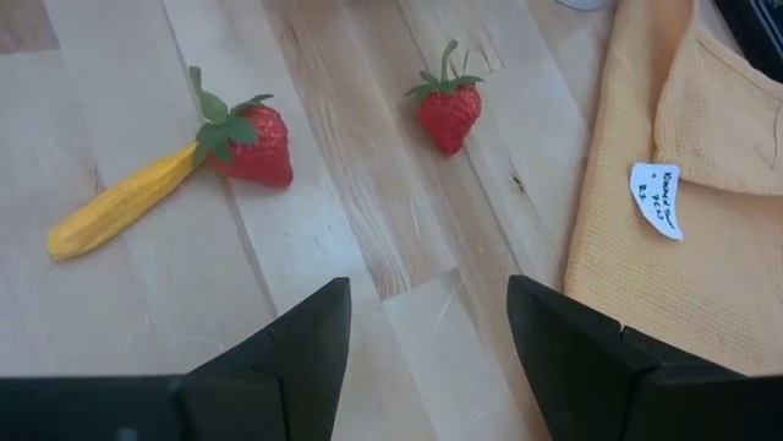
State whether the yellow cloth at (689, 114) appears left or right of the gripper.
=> Right
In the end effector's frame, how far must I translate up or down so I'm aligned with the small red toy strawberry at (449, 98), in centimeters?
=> 4.4cm up
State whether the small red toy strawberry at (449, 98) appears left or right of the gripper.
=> Right
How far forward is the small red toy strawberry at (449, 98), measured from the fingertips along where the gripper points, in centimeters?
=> 10.3cm
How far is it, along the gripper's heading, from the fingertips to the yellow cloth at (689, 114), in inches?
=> 7.3in
